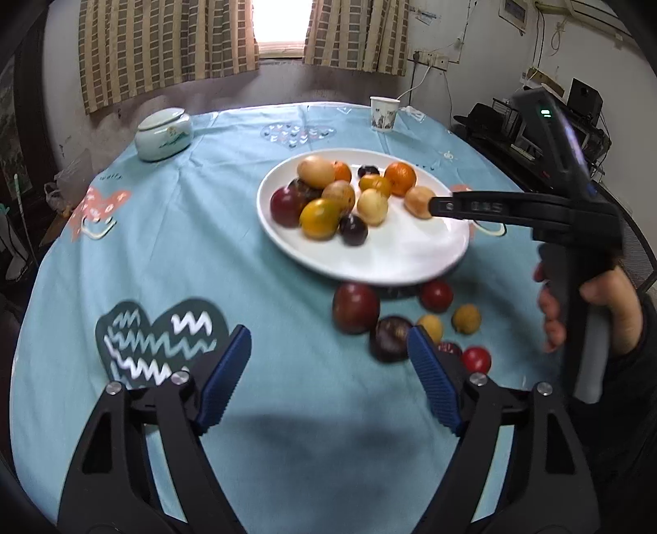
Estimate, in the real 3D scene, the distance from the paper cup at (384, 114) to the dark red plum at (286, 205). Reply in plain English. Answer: It's about 42.2 cm.
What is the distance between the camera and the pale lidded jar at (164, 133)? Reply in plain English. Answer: That's 37.0 cm.
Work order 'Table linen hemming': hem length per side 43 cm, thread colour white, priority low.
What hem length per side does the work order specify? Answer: The work order specifies a hem length of 43 cm per side.
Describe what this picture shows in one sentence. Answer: A gripper reaches over a round table with a light blue cloth, where fruit-like items sit on and beside a white plate, while a person's hand holds another black device on the right.
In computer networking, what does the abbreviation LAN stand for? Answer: LAN stands for local area network.
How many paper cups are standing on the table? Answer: There is one paper cup on the table.
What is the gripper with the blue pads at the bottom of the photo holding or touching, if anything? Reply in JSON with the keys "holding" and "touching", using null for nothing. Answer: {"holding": null, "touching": null}
